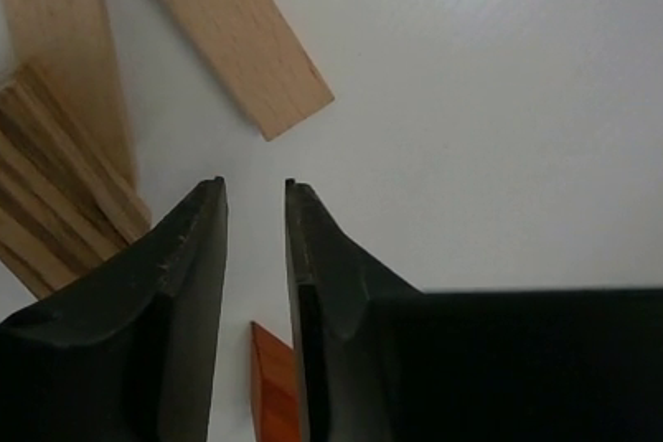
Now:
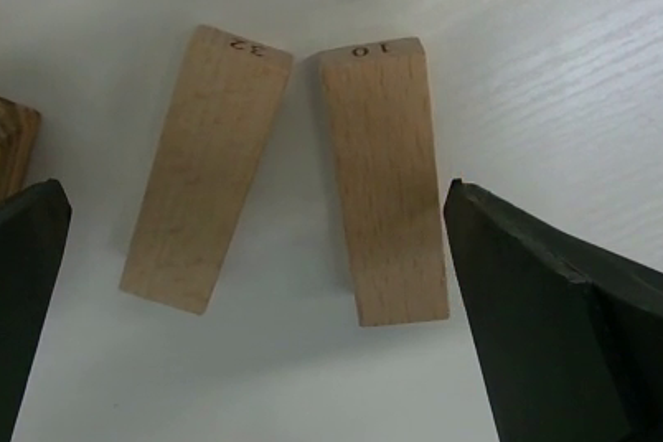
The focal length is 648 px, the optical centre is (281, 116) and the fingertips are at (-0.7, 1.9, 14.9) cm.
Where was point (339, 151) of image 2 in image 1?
out of view
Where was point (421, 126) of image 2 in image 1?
out of view
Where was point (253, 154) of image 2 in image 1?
[96, 27]
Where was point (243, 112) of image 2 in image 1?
out of view
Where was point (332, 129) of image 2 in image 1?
out of view
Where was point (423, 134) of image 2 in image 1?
out of view
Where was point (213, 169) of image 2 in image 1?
[72, 57]
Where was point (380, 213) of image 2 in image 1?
[229, 31]
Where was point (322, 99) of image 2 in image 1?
out of view
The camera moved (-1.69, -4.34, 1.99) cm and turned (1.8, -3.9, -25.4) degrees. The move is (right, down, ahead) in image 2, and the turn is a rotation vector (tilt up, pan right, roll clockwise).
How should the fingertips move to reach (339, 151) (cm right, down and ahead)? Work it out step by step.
In image 1: out of view, so can't triangulate
Depth by eye ≈ 15.6 cm
Right of the camera = (x − centre x) × depth ÷ focal length = (339 − 281) × 15.6 ÷ 648 = 1.4 cm
Down from the camera = (y − centre y) × depth ÷ focal length = (151 − 116) × 15.6 ÷ 648 = 0.8 cm
Offset = (right, down, depth) − fingertips = (1.4, 0.8, 15.6) − (-0.7, 1.9, 14.9) = (2.1, -1.1, 0.7) cm
Between the fingers? maybe
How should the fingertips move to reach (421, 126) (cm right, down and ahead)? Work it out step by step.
In image 1: out of view, so can't triangulate
Depth by eye ≈ 15.2 cm
Right of the camera = (x − centre x) × depth ÷ focal length = (421 − 281) × 15.2 ÷ 648 = 3.3 cm
Down from the camera = (y − centre y) × depth ÷ focal length = (126 − 116) × 15.2 ÷ 648 = 0.2 cm
Offset = (right, down, depth) − fingertips = (3.3, 0.2, 15.2) − (-0.7, 1.9, 14.9) = (4.0, -1.7, 0.3) cm
Between the fingers? maybe
